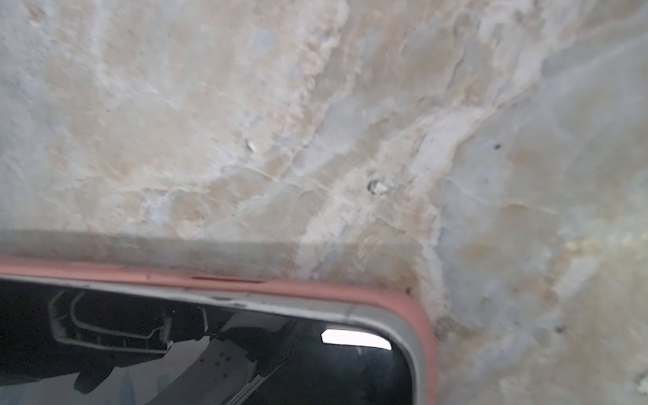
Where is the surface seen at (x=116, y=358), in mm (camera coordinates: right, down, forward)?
(-60, 44, 124)

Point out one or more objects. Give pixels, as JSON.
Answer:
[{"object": "pink phone case", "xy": [187, 276]}]

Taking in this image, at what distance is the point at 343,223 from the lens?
11.1cm

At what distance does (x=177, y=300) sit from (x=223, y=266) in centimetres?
2.3

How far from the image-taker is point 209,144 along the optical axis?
0.13 meters

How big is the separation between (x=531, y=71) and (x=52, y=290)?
0.14m

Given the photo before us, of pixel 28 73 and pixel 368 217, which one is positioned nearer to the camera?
pixel 368 217

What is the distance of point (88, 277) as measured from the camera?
0.13 m

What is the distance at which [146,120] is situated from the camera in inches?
5.39

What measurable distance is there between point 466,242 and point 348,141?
3.9 centimetres

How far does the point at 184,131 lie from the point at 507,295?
0.10m

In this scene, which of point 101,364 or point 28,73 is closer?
point 101,364

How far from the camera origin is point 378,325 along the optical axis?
8.8 centimetres

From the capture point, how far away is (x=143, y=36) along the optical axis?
0.432 feet

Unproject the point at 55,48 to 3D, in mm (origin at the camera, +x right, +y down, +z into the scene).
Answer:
(-83, -44, 149)

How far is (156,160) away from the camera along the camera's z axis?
0.14 meters

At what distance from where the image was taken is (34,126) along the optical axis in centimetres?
16.1

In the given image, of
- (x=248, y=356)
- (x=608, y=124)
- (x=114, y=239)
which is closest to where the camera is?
(x=608, y=124)
